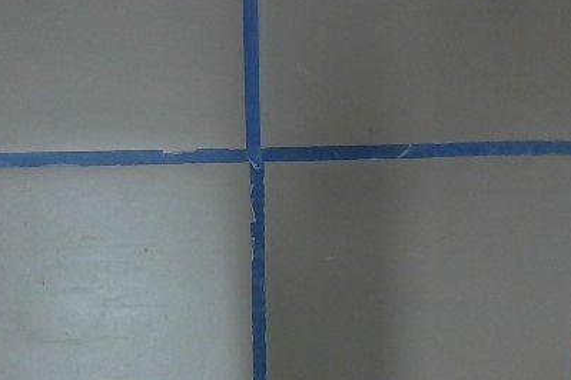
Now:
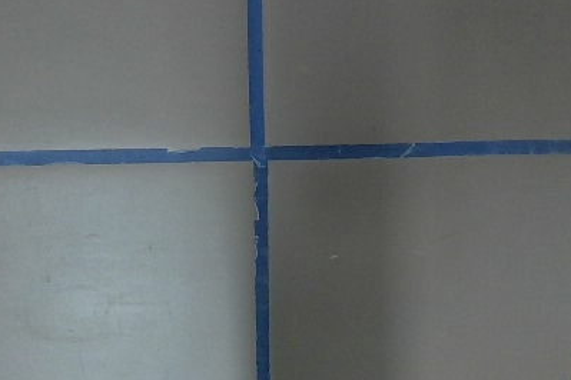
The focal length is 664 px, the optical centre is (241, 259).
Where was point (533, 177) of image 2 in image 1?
[530, 178]
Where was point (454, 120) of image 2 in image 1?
[451, 121]
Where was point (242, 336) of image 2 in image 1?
[239, 338]
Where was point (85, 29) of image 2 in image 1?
[79, 30]
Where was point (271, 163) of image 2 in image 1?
[267, 165]
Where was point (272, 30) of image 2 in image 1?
[268, 31]
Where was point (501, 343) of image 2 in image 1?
[499, 345]
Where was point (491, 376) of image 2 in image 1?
[489, 378]
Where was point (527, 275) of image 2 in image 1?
[525, 276]
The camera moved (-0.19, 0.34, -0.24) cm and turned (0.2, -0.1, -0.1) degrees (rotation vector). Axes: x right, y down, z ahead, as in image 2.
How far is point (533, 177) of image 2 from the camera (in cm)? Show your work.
Same point in image 1: (530, 178)
Lens distortion: small
Corrected for the turn = (530, 178) rotated by (-0.2, 0.1, 0.1) degrees = (531, 181)
Parallax in y = 181 - 177 = 4 px, too small to triangulate
Depth: about 46.8 cm
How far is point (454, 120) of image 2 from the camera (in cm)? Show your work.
Same point in image 1: (451, 121)
Lens distortion: small
Corrected for the turn = (451, 121) rotated by (-0.2, 0.1, 0.1) degrees = (452, 124)
Parallax in y = 124 - 120 = 4 px, too small to triangulate
Depth: about 45.9 cm
